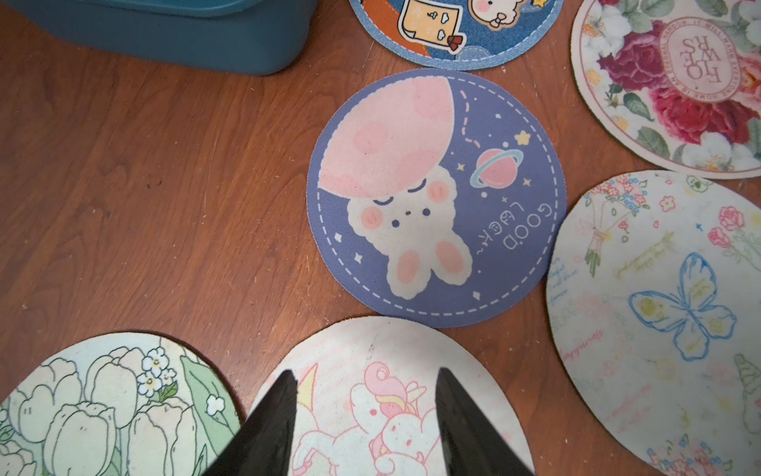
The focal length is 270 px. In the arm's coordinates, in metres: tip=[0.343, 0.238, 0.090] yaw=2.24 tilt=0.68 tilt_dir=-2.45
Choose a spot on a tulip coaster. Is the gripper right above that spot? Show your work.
Tulip coaster: at (123, 405)
Going straight down, the gripper lands at: (373, 347)
Gap right in the image ≈ -0.158 m
Gap up in the image ≈ -0.034 m
Image right, in the arm's axes = (cos(yaw), sin(yaw)) = (cos(2.24), sin(2.24)) = (-0.620, 0.784)
Image up, in the arm's axes = (-sin(yaw), cos(yaw)) = (-0.784, -0.620)
Move = gap right × image right + gap up × image up = -0.158 × (-0.620, 0.784) + (-0.034) × (-0.784, -0.620) = (0.125, -0.103) m
Target = tip + move = (0.343, 0.238) + (0.125, -0.103) = (0.468, 0.135) m
Length of the move = √(0.125² + (-0.103)²) = 0.162 m
Lined up (within 0.02 m)? 0.162 ≥ 0.02, so no
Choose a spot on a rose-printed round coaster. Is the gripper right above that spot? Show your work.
Rose-printed round coaster: at (654, 278)
Going straight down, the gripper lands at: (373, 347)
Gap right in the image ≈ 0.181 m
Gap up in the image ≈ 0.040 m
Image right, in the arm's axes = (cos(yaw), sin(yaw)) = (cos(2.24), sin(2.24)) = (-0.620, 0.784)
Image up, in the arm's axes = (-sin(yaw), cos(yaw)) = (-0.784, -0.620)
Move = gap right × image right + gap up × image up = 0.181 × (-0.620, 0.784) + 0.040 × (-0.784, -0.620) = (-0.144, 0.117) m
Target = tip + move = (0.343, 0.238) + (-0.144, 0.117) = (0.199, 0.355) m
Length of the move = √((-0.144)² + 0.117²) = 0.186 m
Lined up (within 0.02 m)? 0.186 ≥ 0.02, so no
